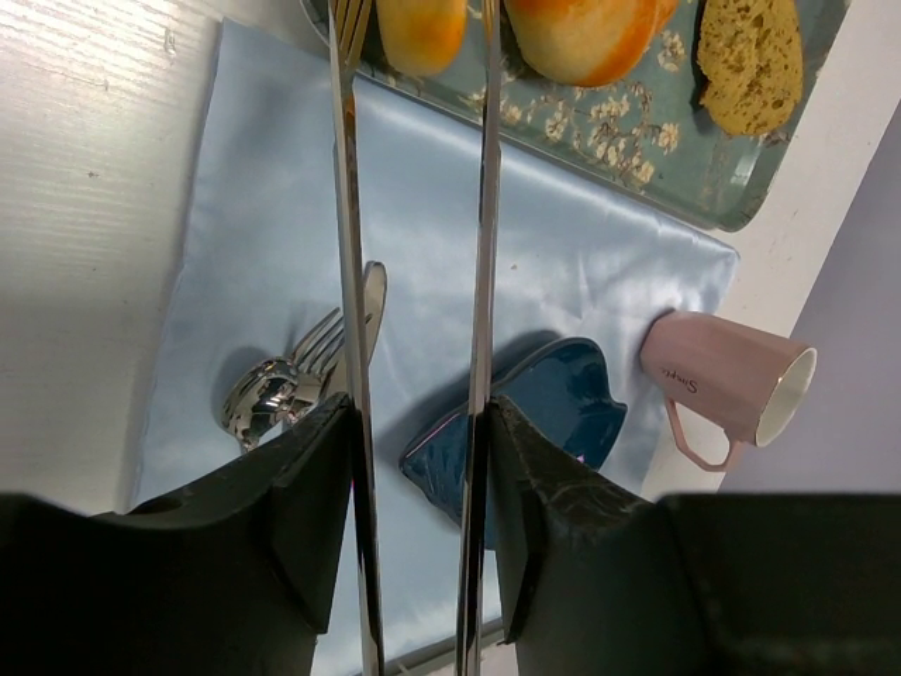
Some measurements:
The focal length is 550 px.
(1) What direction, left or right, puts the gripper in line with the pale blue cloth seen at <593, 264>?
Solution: right
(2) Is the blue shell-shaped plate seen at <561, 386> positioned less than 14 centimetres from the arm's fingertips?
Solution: Nope.
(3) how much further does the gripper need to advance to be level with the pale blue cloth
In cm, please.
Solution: 20.1
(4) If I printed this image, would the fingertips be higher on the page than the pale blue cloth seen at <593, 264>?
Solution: Nope.
